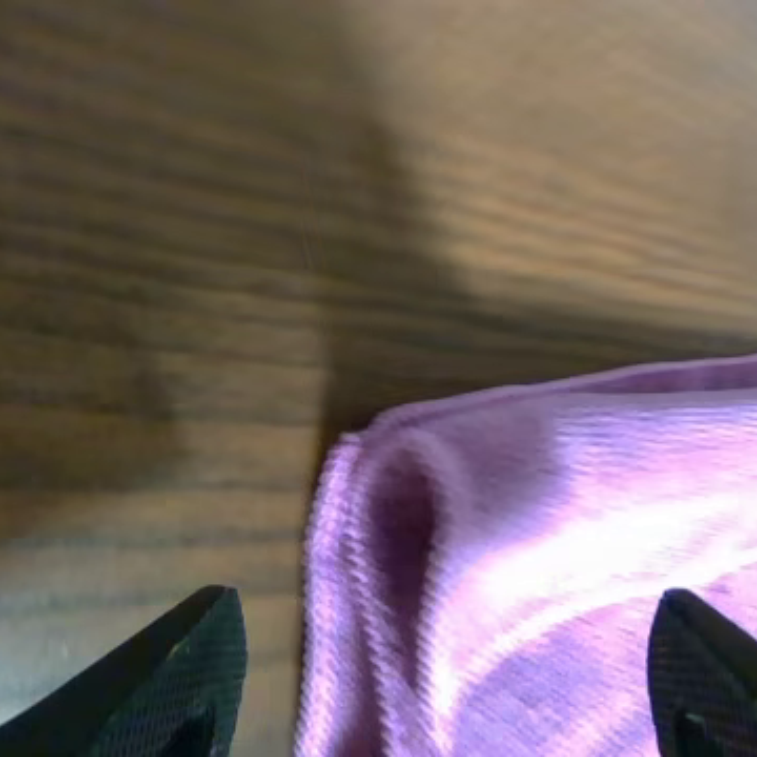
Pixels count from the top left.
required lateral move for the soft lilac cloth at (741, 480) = right
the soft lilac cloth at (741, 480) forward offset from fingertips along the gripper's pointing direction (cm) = 10.7
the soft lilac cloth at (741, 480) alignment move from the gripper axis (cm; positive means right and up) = 9.5, -5.0
